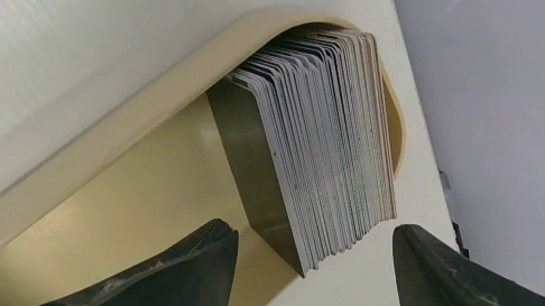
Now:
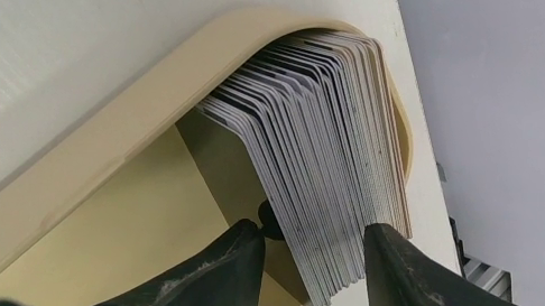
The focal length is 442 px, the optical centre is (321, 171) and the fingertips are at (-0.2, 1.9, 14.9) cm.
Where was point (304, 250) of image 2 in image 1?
[299, 208]
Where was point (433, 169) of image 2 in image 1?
[434, 173]
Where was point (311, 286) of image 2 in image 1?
[301, 247]
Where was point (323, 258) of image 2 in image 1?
[315, 220]
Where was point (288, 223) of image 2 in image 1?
[287, 179]
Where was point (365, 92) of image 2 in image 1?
[360, 75]
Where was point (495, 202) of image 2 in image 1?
[494, 206]
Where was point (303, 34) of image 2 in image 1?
[315, 28]
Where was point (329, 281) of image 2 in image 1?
[318, 245]
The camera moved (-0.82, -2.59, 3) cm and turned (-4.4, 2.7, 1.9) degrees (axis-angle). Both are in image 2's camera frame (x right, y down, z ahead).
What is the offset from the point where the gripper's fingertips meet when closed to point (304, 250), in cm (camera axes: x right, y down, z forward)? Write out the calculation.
In image 1: (299, 208)
Lens distortion: small
Without the rotation = (299, 208) rotated by (4.4, -2.7, -1.9) degrees = (279, 175)
Disparity in y = 175 - 250 = -75 px
Pixels from centre = 175 - 171 = 4 px
Depth = (focal length * move down - pixels from centre * move ahead) / disparity = (442 * (-2.59) - 4 * 3) / (-75) = (-1144.78 - 12) / (-75) = -1156.78 / (-75) = 15.4 cm
Right of the camera = (x - centre x) * depth / focal length = (304 - 321) * 15.4 / 442 = -0.6 cm
Down from the camera = (y - centre y) * depth / focal length = (250 - 171) * 15.4 / 442 = 2.8 cm
Offset = (right, down, depth) - fingertips = (-0.6, 2.8, 15.4) - (-0.2, 1.9, 14.9) = (-0.4, 0.9, 0.5) cm
Would closing now pinch that exact spot? yes
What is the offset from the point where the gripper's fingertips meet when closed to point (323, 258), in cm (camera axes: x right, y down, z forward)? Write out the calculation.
In image 1: (315, 220)
Lens distortion: small
Without the rotation = (315, 220) rotated by (4.4, -2.7, -1.9) degrees = (295, 186)
Disparity in y = 186 - 258 = -72 px
Pixels from centre = 186 - 171 = 15 px
Depth = (focal length * move down - pixels from centre * move ahead) / disparity = (442 * (-2.59) - 15 * 3) / (-72) = (-1144.78 - 45) / (-72) = -1189.78 / (-72) = 16.5 cm
Right of the camera = (x - centre x) * depth / focal length = (323 - 321) * 16.5 / 442 = 0.1 cm
Down from the camera = (y - centre y) * depth / focal length = (258 - 171) * 16.5 / 442 = 3.2 cm
Offset = (right, down, depth) - fingertips = (0.1, 3.2, 16.5) - (-0.2, 1.9, 14.9) = (0.3, 1.3, 1.6) cm
Would closing now pinch that exact spot? no
